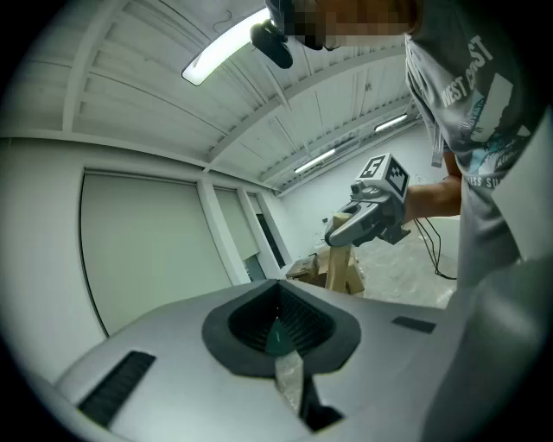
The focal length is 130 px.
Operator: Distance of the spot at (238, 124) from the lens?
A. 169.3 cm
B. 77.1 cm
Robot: A
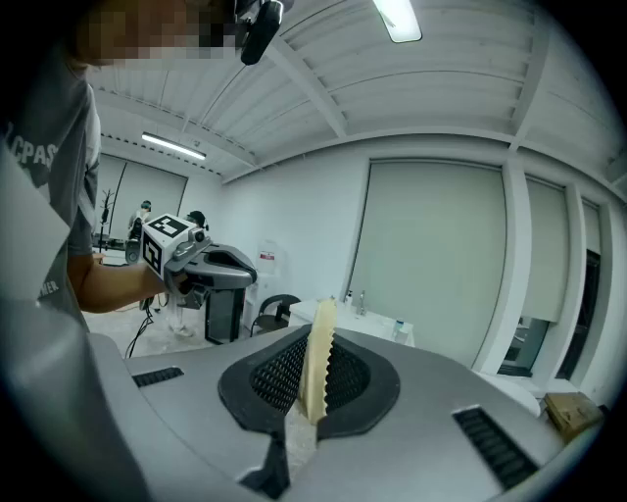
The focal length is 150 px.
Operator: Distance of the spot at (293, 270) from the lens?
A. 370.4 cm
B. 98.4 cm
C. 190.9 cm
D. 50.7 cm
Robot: C
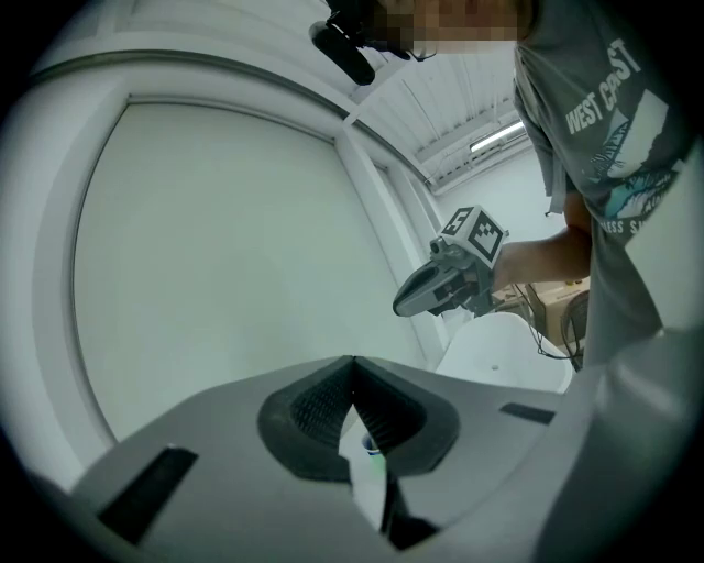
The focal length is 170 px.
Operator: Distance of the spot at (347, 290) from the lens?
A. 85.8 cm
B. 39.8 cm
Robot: A
